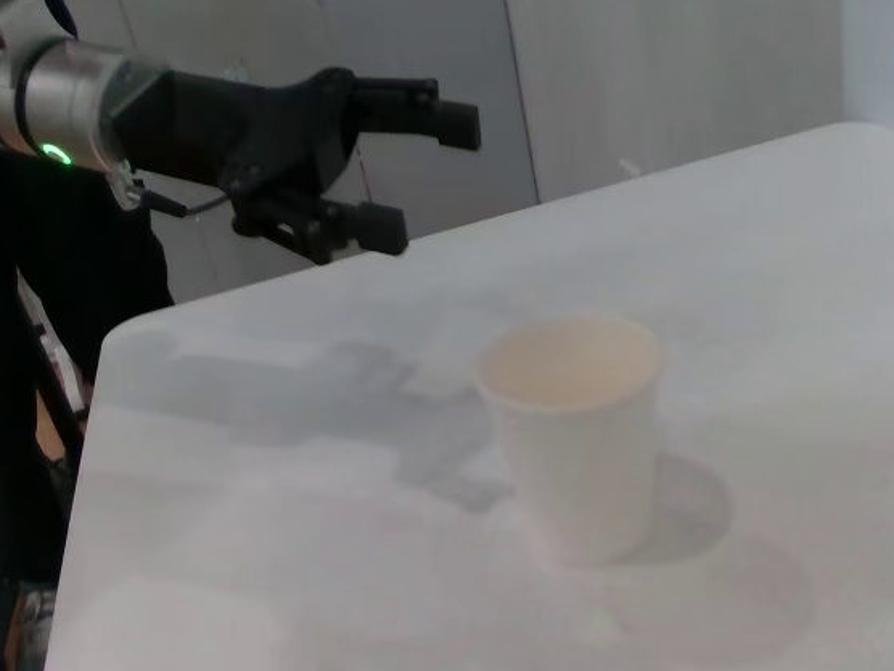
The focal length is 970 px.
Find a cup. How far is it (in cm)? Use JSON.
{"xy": [571, 424], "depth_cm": 36.0}
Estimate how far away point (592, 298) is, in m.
0.60
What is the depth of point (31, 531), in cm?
145.7
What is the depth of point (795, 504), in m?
0.41
